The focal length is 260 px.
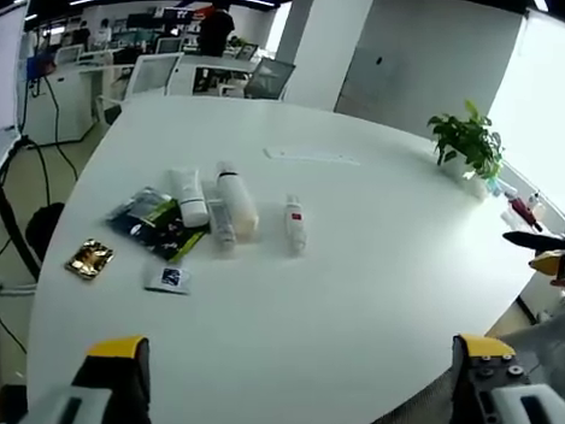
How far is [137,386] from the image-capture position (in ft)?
0.212

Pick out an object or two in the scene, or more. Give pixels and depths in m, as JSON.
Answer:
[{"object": "white cylindrical bottle", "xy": [237, 202], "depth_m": 0.387}, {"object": "green potted plant", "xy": [469, 147], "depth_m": 0.834}, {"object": "gold foil packet", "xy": [90, 258], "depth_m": 0.277}, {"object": "large white round-edged table", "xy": [311, 310], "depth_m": 0.304}, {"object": "small white sachet", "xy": [168, 280], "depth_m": 0.290}, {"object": "white squeeze tube", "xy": [193, 198], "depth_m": 0.383}]

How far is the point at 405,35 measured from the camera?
8.185 feet

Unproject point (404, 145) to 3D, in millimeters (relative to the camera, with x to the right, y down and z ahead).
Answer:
(606, -346, 1148)

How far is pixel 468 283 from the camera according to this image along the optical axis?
1.334 ft

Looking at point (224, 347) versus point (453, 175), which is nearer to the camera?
point (224, 347)

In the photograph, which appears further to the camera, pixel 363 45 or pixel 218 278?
pixel 363 45

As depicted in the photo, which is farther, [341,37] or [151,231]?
[341,37]

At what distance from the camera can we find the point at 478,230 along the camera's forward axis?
0.620m

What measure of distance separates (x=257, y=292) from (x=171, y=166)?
1.125 feet

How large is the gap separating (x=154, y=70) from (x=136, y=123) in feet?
3.635

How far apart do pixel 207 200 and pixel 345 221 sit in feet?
0.843

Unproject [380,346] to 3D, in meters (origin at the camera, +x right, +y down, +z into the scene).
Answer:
(0.123, 0.171, 0.275)

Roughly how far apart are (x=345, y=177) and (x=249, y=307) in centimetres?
45.0

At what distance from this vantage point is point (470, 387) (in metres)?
0.051

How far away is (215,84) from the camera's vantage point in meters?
2.808

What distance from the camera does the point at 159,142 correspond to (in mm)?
582

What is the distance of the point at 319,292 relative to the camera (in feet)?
1.088
